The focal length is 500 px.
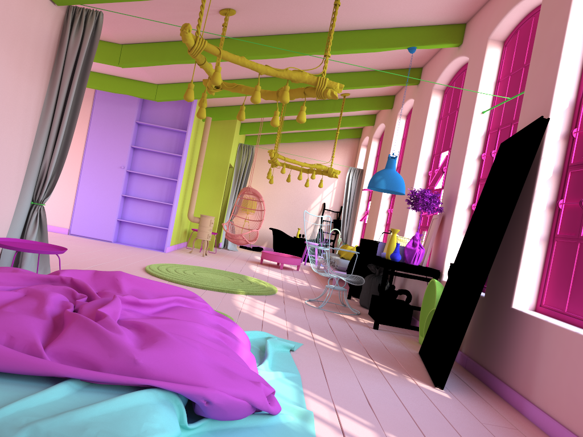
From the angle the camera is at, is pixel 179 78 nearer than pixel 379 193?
Yes

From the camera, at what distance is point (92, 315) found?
8.55 ft

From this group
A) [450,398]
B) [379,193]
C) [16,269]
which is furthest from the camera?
[379,193]

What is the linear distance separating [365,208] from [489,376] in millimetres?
8809

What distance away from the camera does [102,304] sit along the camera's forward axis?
2758mm

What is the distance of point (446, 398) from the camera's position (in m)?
3.69

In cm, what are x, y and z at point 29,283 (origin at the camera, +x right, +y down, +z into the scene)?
(-159, 36, 306)

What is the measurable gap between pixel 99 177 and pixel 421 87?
6060 millimetres

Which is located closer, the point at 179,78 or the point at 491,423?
the point at 491,423

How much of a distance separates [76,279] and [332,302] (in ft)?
15.6

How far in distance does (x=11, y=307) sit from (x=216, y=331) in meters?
1.08

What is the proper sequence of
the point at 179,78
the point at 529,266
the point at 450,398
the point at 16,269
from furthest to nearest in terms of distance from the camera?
the point at 179,78, the point at 529,266, the point at 450,398, the point at 16,269

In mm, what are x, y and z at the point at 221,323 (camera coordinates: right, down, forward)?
(-473, 673, 3426)

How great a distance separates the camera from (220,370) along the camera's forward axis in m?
2.49

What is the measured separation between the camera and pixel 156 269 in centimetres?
690

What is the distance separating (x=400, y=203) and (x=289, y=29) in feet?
11.5

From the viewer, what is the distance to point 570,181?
13.3 feet

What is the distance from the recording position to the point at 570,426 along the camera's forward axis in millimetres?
3139

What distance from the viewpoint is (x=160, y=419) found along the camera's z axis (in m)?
2.04

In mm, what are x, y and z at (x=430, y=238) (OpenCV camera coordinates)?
(1741, 173, 6313)

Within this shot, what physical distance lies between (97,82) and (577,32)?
288 inches

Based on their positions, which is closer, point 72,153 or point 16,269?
point 16,269

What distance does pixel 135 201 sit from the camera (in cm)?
976
